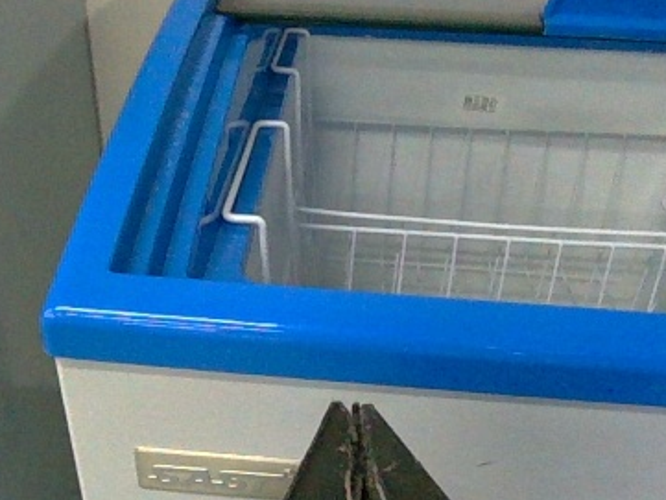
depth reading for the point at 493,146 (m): 0.78
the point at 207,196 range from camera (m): 0.35
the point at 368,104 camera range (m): 0.75
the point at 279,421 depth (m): 0.27
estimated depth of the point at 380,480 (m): 0.08
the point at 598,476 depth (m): 0.28
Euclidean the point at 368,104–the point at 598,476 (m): 0.53
